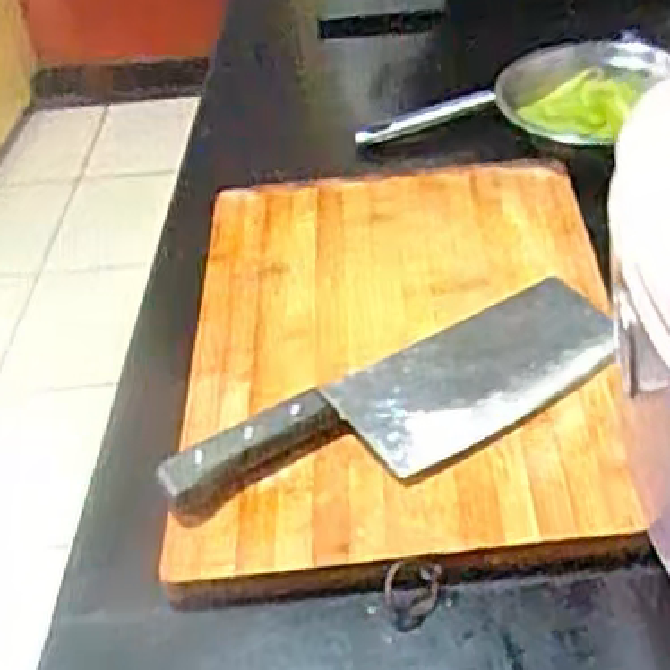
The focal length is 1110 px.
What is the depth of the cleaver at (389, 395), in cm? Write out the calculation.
Edges: (176, 509), (602, 310)
Real size ≈ 26.3 cm
Apparent size = √((602 − 176)² + (509 − 310)²) = 470 px
Depth = focal length × real size ÷ apparent size = 1110 × 26.3 ÷ 470 = 62.1 cm
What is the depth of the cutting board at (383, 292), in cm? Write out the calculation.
Edges: (163, 526), (643, 523)
Real size ≈ 29.4 cm
Apparent size = √((643 − 163)² + (526 − 523)²) = 480 px
Depth = focal length × real size ÷ apparent size = 1110 × 29.4 ÷ 480 = 68.0 cm
